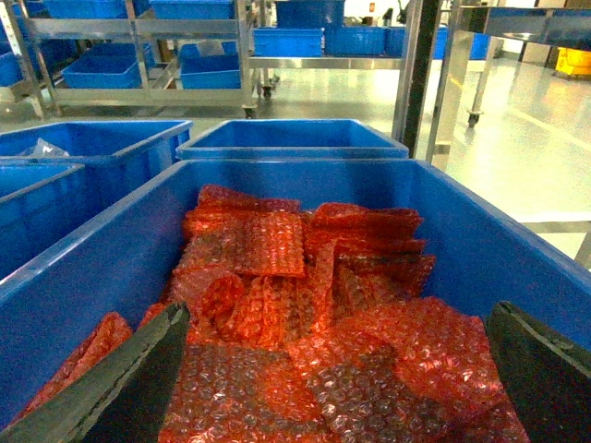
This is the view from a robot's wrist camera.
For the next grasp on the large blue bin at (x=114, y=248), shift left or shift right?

My answer: left.

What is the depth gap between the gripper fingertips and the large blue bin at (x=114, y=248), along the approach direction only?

Estimated 18.1 cm.

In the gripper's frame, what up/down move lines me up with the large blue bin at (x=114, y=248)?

You'd move 9.9 cm down.

